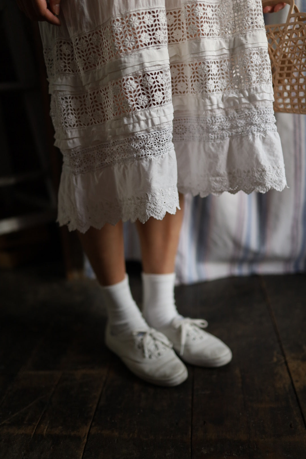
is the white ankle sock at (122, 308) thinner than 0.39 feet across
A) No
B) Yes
B) Yes
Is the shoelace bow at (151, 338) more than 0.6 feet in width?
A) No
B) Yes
A) No
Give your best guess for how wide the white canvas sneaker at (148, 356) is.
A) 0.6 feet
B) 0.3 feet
B) 0.3 feet
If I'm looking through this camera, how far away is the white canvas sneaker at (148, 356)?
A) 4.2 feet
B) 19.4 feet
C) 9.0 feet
A) 4.2 feet
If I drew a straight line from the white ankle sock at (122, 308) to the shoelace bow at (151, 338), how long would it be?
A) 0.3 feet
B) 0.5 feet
A) 0.3 feet
